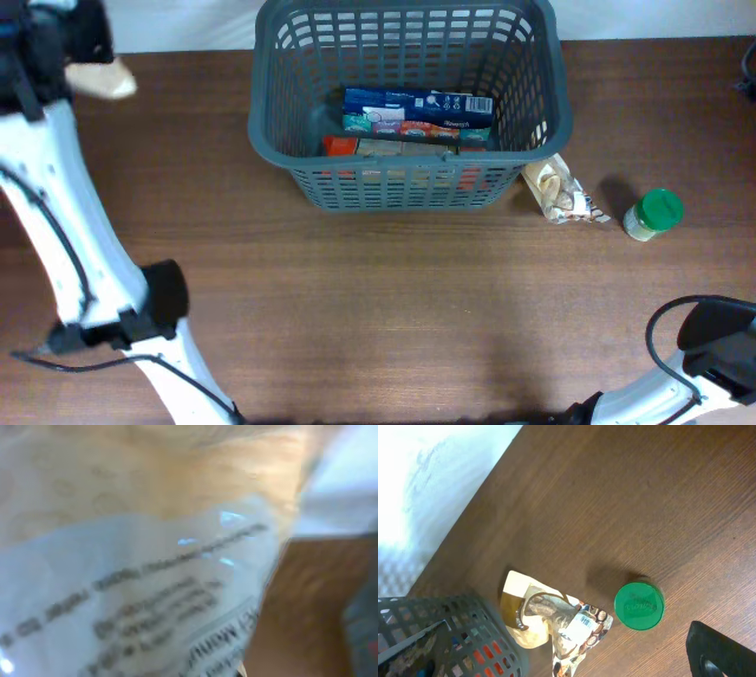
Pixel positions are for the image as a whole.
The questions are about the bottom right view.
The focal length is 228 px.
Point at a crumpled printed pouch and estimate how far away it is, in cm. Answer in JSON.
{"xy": [559, 621], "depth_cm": 39.6}
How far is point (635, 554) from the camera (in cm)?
38.8
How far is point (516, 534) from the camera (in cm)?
48.0
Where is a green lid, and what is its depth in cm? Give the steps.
Position in the image: (639, 605)
Edges: (614, 605), (664, 605)
Span in pixels = 664 - 614 = 50 px
Physical span ≈ 6.6 cm
Depth = focal length · physical span / span in pixels = 228 · 6.6 / 50 = 30.1 cm
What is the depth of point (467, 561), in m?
0.532
